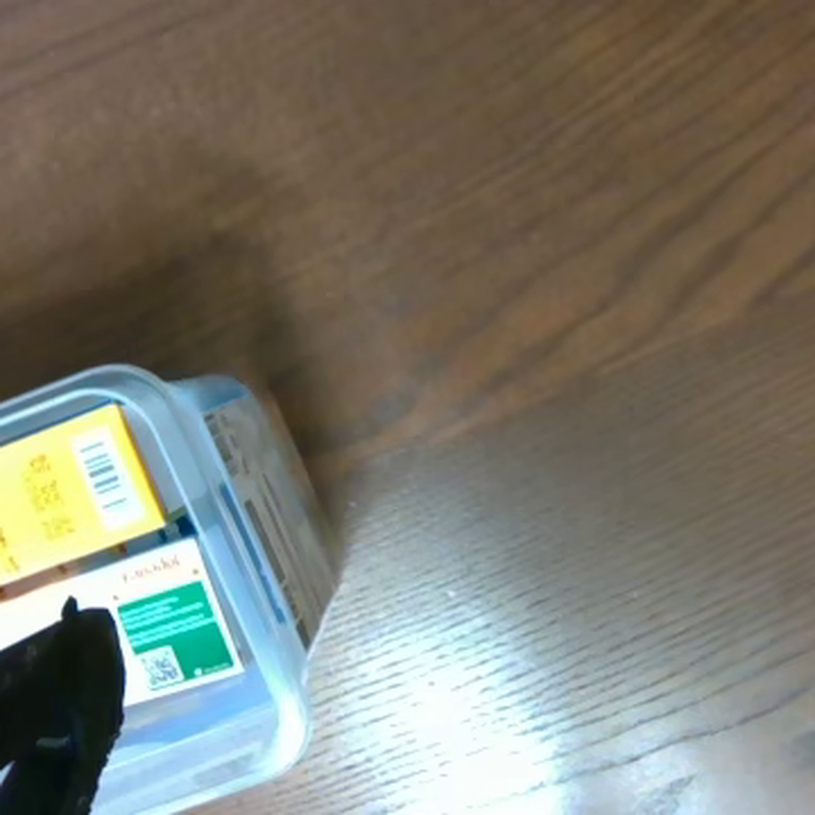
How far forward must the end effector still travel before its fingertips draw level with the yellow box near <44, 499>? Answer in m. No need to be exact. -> Still 0.11 metres.
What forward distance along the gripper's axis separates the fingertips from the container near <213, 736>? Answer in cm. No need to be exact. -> 11 centimetres.
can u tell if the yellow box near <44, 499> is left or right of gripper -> Looks like left.
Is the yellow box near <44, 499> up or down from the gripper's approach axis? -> Move down.
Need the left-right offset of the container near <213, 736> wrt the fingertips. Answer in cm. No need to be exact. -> 10 centimetres left.
